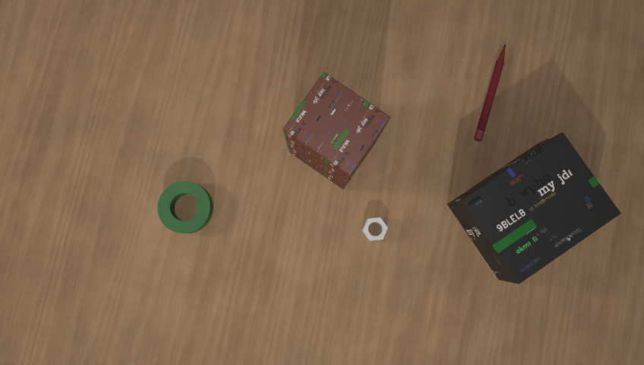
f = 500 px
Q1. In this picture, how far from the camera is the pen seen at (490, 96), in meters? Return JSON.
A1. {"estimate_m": 0.607}

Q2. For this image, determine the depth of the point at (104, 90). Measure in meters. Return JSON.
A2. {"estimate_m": 0.613}

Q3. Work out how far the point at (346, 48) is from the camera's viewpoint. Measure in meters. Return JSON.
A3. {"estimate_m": 0.623}

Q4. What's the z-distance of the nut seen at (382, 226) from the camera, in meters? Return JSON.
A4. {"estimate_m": 0.583}

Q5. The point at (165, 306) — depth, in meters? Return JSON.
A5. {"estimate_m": 0.583}

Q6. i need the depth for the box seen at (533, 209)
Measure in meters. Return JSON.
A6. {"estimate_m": 0.539}

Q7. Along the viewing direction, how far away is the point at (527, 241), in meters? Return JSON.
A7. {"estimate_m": 0.535}

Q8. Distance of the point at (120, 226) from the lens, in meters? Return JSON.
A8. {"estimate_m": 0.593}

